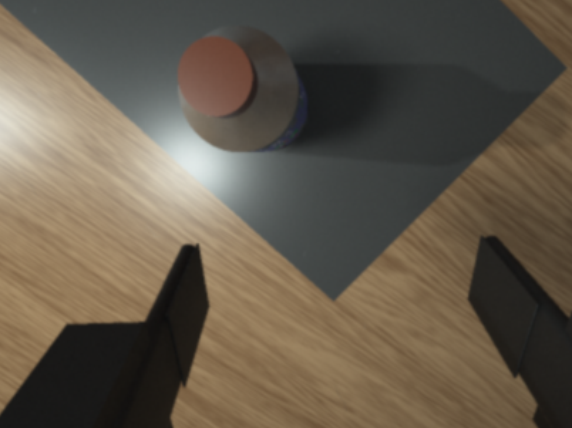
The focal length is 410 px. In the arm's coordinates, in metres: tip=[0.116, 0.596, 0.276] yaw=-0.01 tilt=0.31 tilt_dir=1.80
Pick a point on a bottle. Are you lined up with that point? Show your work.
Bottle: at (234, 88)
Where the gripper would land: (335, 198)
Error right in the picture ≈ -0.041 m
Error up in the picture ≈ 0.060 m
Picture right, in the arm's axes = (cos(yaw), sin(yaw)) = (cos(-0.01), sin(-0.01)) = (1.000, -0.010)
Picture up, in the arm's axes = (-sin(yaw), cos(yaw)) = (0.010, 1.000)
Move = error right × picture right + error up × picture up = -0.041 × (1.000, -0.010) + 0.060 × (0.010, 1.000) = (-0.040, 0.060) m
New position = tip + move = (0.116, 0.596) + (-0.040, 0.060) = (0.076, 0.656) m
Length of the move = √((-0.040)² + 0.060²) = 0.072 m
Lined up (within 0.02 m)? 0.072 ≥ 0.02, so no
